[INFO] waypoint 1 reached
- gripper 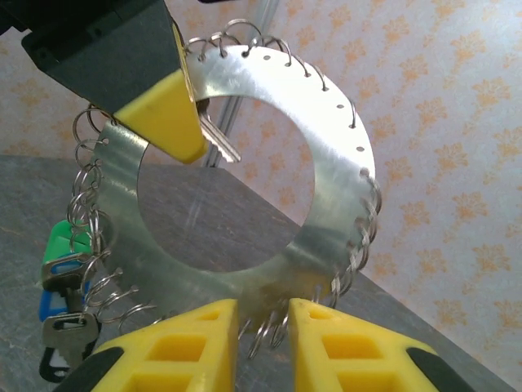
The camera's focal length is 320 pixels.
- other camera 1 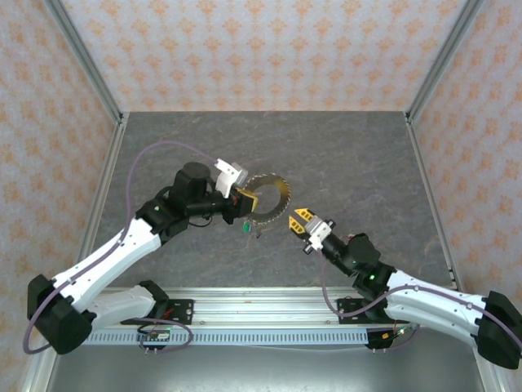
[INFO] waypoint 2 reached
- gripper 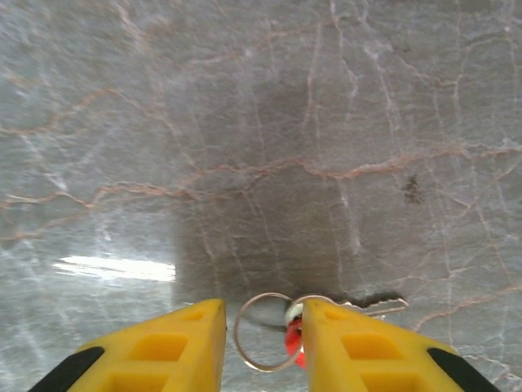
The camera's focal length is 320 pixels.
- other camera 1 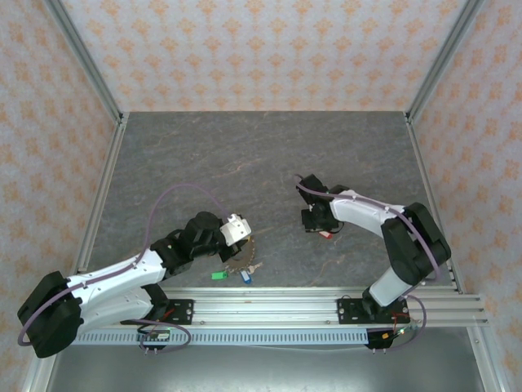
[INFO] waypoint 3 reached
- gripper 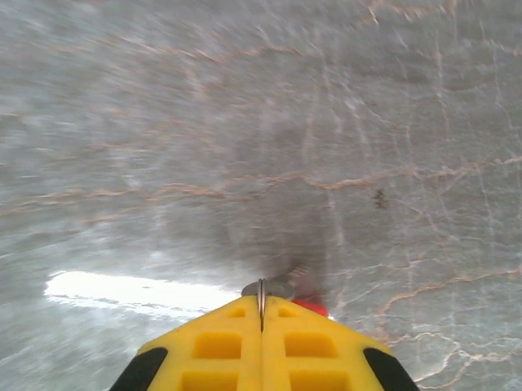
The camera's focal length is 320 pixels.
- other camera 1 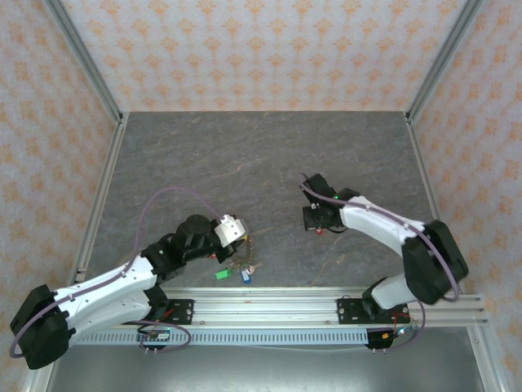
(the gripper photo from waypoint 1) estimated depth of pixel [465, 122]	56.6cm.
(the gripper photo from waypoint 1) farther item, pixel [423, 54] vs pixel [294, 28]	Pixel [294, 28].
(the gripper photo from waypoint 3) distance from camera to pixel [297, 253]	13.6cm.
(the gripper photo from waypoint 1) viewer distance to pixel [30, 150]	64.4cm.
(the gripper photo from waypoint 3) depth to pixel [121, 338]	14.1cm.
